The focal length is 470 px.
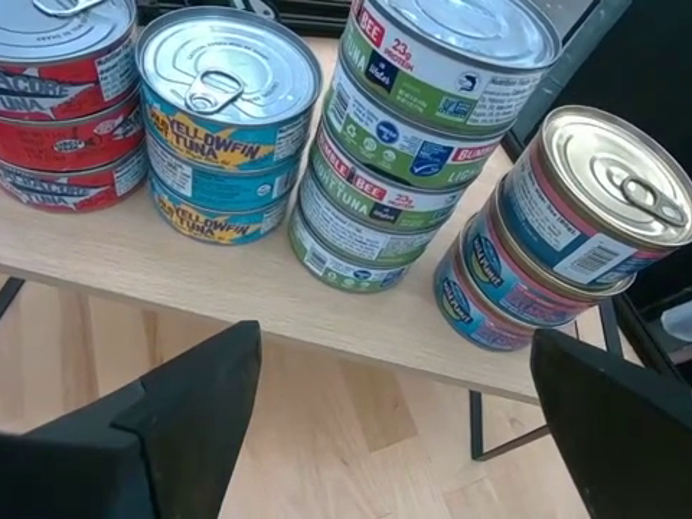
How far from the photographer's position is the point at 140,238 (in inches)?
10.42

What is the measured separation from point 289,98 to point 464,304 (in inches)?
5.86

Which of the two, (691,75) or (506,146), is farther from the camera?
(691,75)

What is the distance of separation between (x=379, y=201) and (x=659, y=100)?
4.625 ft

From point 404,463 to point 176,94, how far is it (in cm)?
32.2

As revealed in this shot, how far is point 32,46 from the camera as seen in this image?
0.20 metres

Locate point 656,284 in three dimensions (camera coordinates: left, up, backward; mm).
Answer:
(-963, -79, -1405)

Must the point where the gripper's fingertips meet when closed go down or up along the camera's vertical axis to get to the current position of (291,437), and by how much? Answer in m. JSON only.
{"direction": "down", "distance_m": 0.122}

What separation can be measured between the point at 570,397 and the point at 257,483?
311mm

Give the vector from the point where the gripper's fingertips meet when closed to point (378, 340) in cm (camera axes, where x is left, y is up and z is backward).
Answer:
(-0.6, -2.8, -16.3)

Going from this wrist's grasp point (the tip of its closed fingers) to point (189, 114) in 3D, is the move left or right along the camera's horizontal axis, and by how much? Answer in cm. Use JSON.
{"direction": "left", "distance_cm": 8.0}

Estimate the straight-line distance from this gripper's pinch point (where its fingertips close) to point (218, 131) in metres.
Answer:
0.14

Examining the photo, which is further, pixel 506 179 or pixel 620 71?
pixel 620 71

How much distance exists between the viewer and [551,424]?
96 millimetres

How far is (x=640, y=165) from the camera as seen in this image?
221 millimetres

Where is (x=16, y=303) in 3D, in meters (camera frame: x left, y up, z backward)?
(0.259, -0.035, -0.369)

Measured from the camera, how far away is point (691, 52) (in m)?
1.16

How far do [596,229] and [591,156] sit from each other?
0.04m

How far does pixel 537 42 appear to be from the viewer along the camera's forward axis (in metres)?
0.18

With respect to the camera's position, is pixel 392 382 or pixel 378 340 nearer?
pixel 378 340

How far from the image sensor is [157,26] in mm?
225

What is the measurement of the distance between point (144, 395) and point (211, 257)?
0.21 m

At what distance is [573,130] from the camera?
0.725 ft

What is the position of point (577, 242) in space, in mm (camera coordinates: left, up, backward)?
(-103, 7, -203)

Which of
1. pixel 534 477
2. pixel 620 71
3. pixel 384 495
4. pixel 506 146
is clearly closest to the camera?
pixel 384 495

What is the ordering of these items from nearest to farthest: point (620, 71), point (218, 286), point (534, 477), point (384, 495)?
point (218, 286) → point (384, 495) → point (534, 477) → point (620, 71)

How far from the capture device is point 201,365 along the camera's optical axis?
0.08 metres
